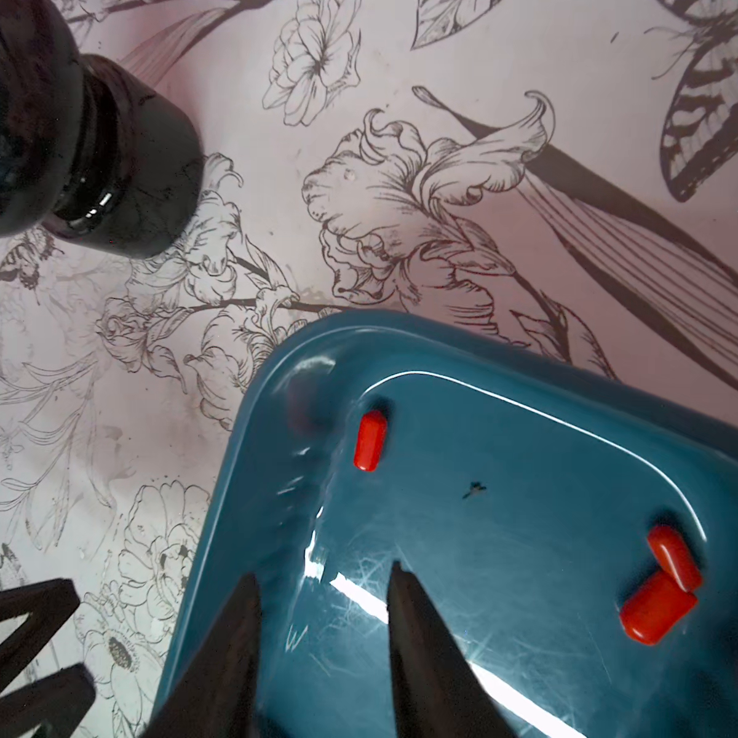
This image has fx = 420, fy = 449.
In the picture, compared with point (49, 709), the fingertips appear higher.
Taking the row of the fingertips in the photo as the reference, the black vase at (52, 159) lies above it.
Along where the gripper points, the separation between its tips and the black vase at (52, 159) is 0.127 m.
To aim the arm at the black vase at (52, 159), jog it 0.116 m left and 0.081 m up.
